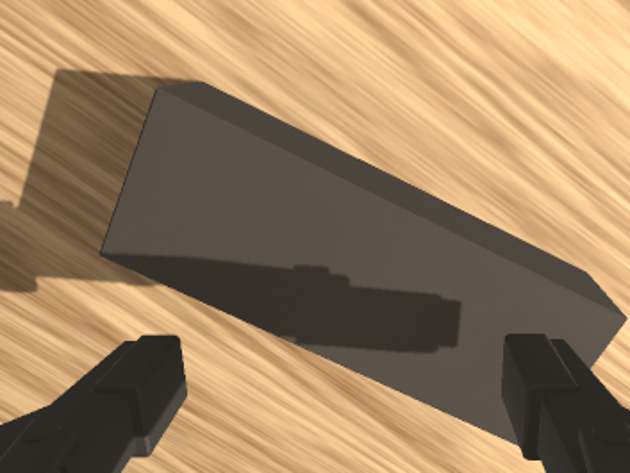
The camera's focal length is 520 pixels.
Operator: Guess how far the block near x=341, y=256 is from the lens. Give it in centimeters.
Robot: 11.4 centimeters
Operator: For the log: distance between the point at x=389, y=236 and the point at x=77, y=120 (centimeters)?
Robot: 8.8 centimeters
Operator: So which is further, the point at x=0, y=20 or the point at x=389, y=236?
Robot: the point at x=0, y=20
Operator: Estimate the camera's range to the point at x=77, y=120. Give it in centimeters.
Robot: 14.2 centimeters
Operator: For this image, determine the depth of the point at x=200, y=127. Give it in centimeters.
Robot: 10.9 centimeters
